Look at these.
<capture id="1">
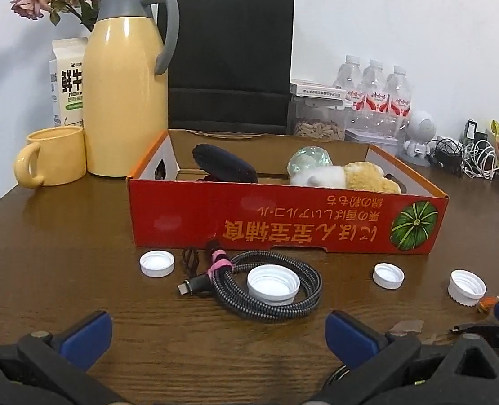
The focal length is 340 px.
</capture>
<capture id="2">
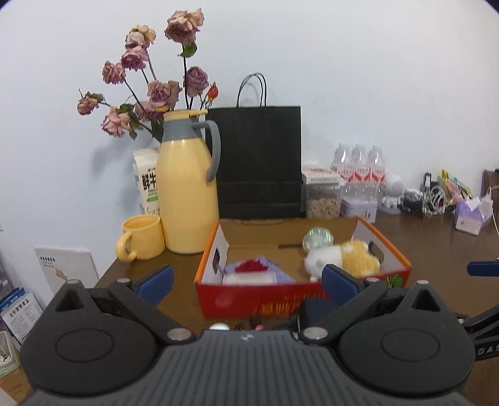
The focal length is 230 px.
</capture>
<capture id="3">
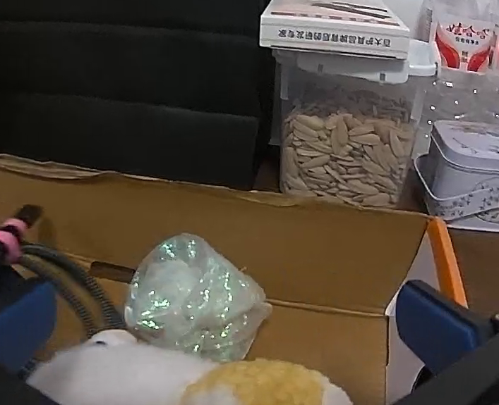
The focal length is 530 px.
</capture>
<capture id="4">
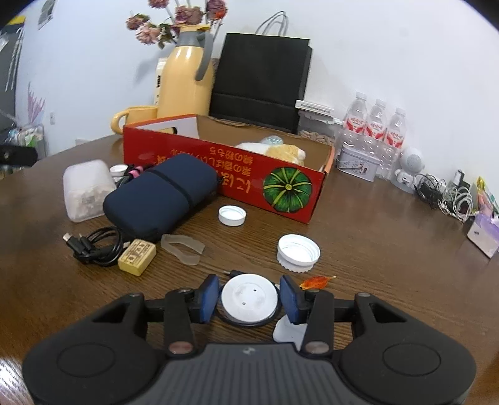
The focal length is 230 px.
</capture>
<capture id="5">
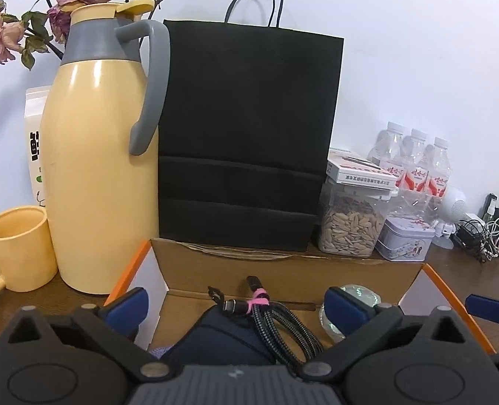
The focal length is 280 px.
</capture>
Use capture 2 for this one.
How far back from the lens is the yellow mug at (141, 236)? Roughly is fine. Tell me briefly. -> 473 mm or so.
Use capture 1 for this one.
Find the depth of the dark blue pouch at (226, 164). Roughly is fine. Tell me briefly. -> Around 337 mm.
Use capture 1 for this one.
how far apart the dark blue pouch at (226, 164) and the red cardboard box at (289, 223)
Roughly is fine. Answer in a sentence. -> It's about 87 mm.
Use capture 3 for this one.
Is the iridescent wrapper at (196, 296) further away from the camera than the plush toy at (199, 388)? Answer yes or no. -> Yes.
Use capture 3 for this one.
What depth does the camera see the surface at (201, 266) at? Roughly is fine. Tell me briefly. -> Depth: 229 mm.
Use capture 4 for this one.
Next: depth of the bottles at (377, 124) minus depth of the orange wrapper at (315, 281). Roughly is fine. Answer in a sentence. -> Depth difference is 356 mm.
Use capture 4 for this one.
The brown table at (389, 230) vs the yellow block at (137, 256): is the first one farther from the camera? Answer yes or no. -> Yes.
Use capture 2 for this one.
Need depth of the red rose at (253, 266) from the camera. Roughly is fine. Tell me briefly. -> Somewhere near 394 mm.
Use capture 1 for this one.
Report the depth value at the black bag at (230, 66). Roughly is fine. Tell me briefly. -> 593 mm from the camera.
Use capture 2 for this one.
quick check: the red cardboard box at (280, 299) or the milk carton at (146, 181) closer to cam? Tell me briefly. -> The red cardboard box, I think.
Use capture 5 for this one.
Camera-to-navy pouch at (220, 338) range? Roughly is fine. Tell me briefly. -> Estimated at 173 mm.
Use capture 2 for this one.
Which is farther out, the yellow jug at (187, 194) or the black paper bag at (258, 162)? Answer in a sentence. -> It's the black paper bag.
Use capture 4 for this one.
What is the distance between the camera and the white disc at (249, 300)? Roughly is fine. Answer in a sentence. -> The depth is 159 mm.
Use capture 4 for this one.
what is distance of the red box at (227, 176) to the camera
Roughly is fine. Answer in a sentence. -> I'd estimate 295 mm.
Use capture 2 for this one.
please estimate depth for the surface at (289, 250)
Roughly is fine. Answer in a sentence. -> It's about 514 mm away.
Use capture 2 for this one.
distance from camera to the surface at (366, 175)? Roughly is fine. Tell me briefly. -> 681 mm or so.
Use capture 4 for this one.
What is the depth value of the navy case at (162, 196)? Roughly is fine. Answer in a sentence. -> That's 218 mm.
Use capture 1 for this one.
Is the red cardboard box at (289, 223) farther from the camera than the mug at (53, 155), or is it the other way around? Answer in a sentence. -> The mug is further.
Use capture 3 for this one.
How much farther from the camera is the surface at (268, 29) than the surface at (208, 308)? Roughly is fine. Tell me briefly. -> Looks like 100 mm.
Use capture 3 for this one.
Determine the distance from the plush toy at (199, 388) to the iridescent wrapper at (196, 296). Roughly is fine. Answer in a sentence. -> I'd say 64 mm.
